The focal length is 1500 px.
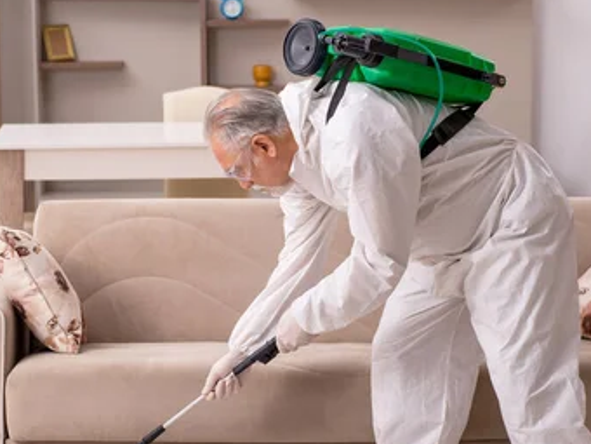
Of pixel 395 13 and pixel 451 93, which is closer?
pixel 451 93

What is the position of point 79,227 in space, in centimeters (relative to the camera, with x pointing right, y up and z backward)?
(-56, -1, -387)

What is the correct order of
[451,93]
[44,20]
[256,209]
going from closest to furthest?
[451,93] → [256,209] → [44,20]

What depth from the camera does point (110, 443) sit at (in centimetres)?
338

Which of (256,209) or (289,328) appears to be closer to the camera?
(289,328)

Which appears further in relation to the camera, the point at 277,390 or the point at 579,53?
the point at 579,53

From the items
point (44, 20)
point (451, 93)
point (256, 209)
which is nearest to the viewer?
point (451, 93)

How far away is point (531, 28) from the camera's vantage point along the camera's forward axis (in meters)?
7.84

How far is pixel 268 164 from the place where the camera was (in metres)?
2.94

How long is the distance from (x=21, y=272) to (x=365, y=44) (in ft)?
3.67

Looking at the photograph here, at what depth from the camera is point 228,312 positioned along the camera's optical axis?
384cm

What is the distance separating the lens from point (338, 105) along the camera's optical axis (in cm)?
285

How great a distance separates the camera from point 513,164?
10.2ft

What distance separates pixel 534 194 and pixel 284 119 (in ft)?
1.83

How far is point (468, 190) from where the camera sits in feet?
10.1

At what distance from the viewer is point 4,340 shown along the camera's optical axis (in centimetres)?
337

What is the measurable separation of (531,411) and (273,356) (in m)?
0.55

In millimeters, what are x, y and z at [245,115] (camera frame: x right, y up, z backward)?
(-96, 205, -2908)

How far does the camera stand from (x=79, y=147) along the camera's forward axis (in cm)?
547

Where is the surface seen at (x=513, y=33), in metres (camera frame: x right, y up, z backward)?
(1.14, 0.98, -7.85)

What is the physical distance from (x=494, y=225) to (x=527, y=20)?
16.1ft

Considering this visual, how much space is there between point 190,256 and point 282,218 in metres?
0.26

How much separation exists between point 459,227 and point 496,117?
4.85 m
